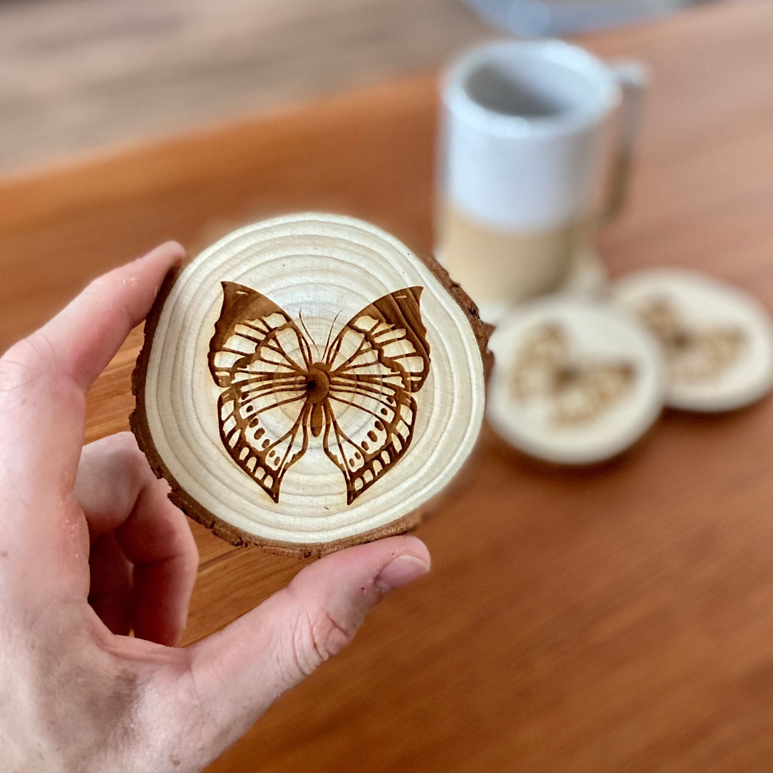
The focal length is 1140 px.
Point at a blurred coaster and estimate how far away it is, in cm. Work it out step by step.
Location: (574, 380)
Endpoints: (494, 368), (664, 394)
Size in pixels = sqrt((664 - 494)^2 + (394 - 368)^2) = 172 px
Real size: about 7.5 cm
Distance from the camera = focal length * real size / size in pixels = 1140 * 7.5 / 172 = 49.7 cm
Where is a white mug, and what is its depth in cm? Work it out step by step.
Location: (526, 165)
Endpoints: (482, 315), (563, 44)
Size in pixels = sqrt((563 - 482)^2 + (315 - 44)^2) = 283 px
Real size: about 12.8 cm
Distance from the camera = focal length * real size / size in pixels = 1140 * 12.8 / 283 = 51.6 cm
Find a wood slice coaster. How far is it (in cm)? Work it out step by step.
Location: (310, 384)
Endpoints: (133, 430), (486, 338)
Size in pixels = sqrt((486 - 133)^2 + (430 - 338)^2) = 365 px
Real size: about 10.2 cm
Distance from the camera = focal length * real size / size in pixels = 1140 * 10.2 / 365 = 31.9 cm
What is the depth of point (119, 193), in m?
0.58
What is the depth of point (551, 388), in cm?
49.4
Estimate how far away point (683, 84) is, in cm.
68.4
